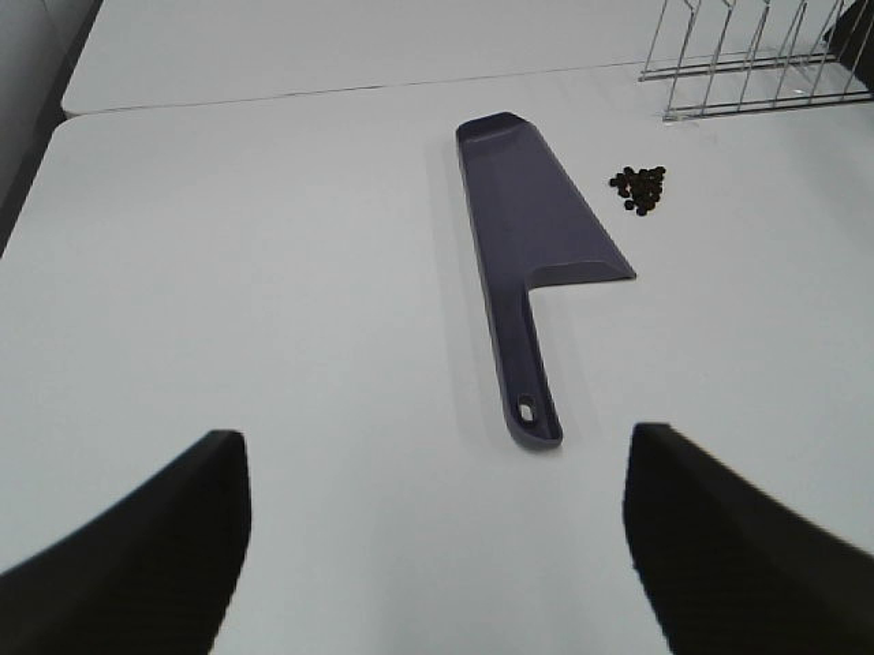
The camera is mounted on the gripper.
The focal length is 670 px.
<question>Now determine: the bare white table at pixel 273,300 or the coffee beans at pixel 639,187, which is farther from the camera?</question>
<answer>Probably the coffee beans.</answer>
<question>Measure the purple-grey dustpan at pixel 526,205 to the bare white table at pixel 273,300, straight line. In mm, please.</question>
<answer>Somewhere around 216 mm.</answer>
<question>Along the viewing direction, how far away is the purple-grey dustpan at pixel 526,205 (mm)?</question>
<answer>551 mm from the camera.</answer>
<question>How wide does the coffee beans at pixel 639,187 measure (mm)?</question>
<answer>36 mm, roughly.</answer>
